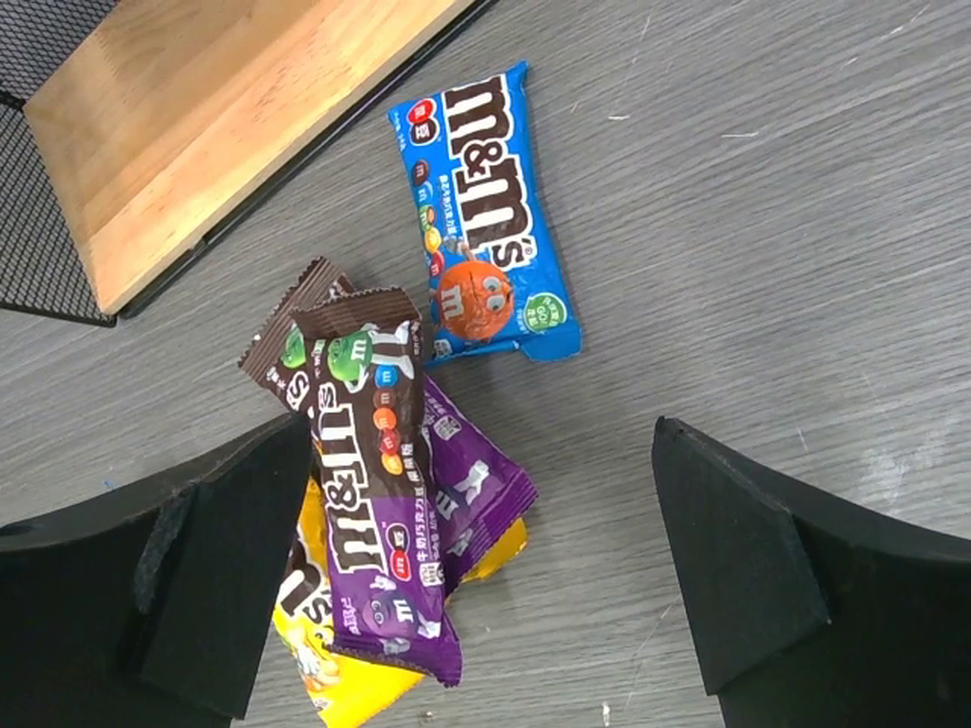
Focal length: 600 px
1. Would you need to slide right to line up with the yellow candy bag @ (357, 689)? Write 1 for yes and 0 for no.
0
2. Say whether the arm needs to shift left or right to align with the purple candy bags @ (386, 514).
Left
